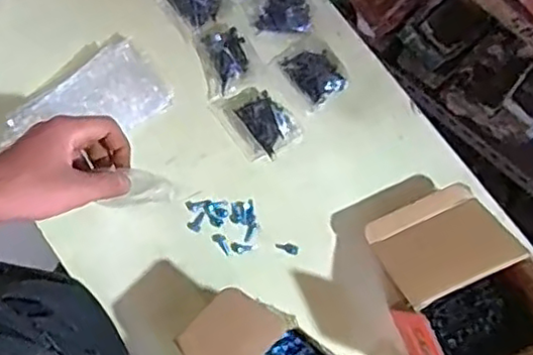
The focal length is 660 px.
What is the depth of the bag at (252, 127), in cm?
68.3
